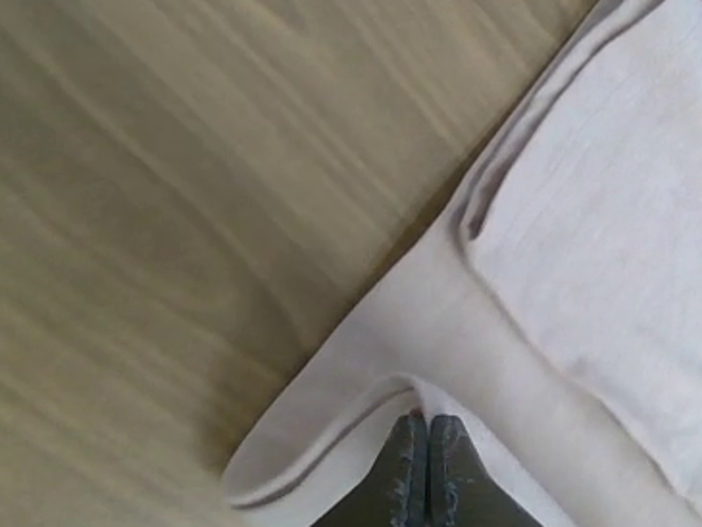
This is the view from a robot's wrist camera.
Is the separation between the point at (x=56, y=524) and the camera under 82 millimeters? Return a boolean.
False
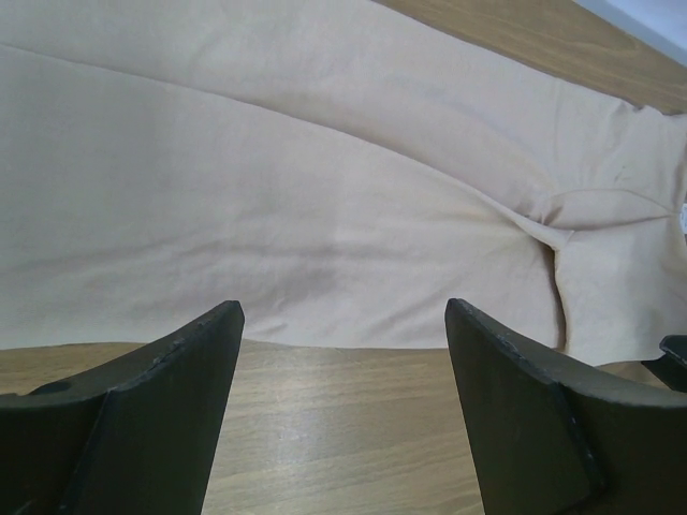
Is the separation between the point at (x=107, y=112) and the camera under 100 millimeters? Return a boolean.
False
